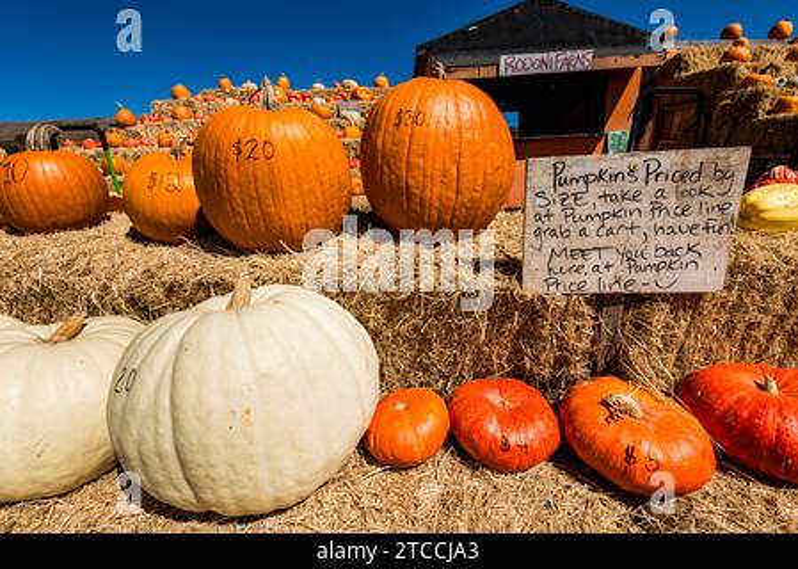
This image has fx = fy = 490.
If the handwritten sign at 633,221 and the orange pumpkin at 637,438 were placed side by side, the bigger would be the handwritten sign.
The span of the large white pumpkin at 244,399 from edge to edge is 0.44 metres.
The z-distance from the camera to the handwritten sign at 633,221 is 0.95 metres.
